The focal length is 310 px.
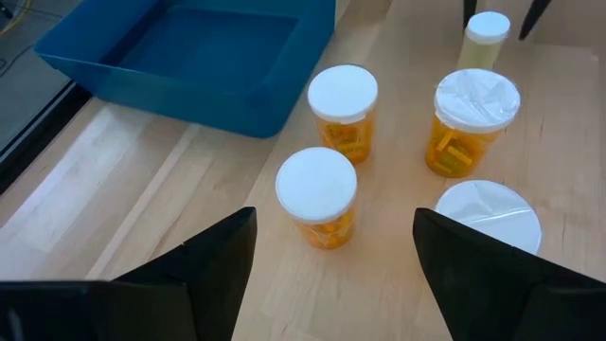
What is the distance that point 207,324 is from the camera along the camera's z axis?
0.073 meters

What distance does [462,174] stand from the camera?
226 mm

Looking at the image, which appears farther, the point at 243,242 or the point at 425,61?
the point at 425,61

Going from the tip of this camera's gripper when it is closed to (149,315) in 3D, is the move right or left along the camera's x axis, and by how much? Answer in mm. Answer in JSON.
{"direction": "left", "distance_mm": 37}

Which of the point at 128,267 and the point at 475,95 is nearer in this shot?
the point at 475,95

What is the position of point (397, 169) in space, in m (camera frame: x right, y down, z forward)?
(0.072, -0.003, 0.241)

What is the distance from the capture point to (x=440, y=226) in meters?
0.086

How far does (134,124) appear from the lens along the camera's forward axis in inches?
12.34

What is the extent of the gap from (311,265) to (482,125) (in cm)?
13.8

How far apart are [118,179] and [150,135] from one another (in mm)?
51

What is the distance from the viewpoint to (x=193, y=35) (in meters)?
0.376

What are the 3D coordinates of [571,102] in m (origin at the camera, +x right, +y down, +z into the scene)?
(0.217, -0.058, 0.248)

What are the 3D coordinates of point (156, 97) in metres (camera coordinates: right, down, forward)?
(-0.132, -0.068, 0.271)

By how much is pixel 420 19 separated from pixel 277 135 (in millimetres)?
208

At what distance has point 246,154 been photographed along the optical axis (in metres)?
0.271

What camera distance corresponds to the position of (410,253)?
0.207 m

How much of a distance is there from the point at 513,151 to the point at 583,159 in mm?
45

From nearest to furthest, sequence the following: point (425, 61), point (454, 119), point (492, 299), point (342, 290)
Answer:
point (492, 299)
point (454, 119)
point (342, 290)
point (425, 61)

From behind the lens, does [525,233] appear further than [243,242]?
Yes

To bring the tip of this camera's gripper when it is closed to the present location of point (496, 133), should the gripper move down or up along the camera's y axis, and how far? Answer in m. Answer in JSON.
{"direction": "up", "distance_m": 0.043}

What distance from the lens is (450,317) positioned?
3.23 inches

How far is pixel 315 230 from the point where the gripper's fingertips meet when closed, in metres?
0.070

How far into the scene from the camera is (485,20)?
0.717ft

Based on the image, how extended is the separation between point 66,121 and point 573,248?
465 millimetres

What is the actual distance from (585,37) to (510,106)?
0.201 m

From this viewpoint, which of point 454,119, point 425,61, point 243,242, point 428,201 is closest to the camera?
point 243,242

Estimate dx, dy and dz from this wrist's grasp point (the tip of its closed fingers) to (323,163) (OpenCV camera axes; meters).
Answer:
(0.000, -0.025, 0.065)
